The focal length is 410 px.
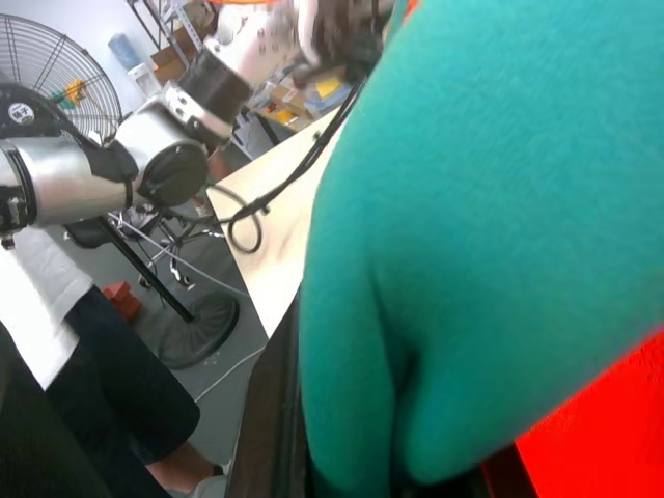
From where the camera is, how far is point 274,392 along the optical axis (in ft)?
0.211

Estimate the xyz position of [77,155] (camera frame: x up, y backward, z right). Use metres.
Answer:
(0.071, -0.306, -0.188)

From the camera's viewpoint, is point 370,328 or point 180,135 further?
point 180,135

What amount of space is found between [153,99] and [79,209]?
110 mm

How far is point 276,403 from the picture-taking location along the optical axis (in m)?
0.063

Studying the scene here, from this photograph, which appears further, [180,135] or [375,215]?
[180,135]

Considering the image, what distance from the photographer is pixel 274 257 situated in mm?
474

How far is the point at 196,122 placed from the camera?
341 millimetres

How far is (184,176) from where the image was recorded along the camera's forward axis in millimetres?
348

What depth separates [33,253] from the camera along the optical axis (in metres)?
0.590

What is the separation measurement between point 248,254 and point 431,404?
45.9 centimetres

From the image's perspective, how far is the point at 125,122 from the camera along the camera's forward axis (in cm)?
33.6

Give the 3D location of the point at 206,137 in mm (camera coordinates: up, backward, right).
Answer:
(95, -348, -102)

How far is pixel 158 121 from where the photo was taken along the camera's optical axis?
0.334m

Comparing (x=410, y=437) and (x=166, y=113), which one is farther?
(x=166, y=113)

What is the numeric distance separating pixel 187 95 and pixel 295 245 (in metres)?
0.201

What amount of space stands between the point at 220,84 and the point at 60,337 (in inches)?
17.95

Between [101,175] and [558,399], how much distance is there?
339 mm

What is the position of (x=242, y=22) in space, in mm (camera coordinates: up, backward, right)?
(180, -322, -66)

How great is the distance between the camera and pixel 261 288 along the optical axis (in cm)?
43.9

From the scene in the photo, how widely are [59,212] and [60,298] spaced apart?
14.21 inches
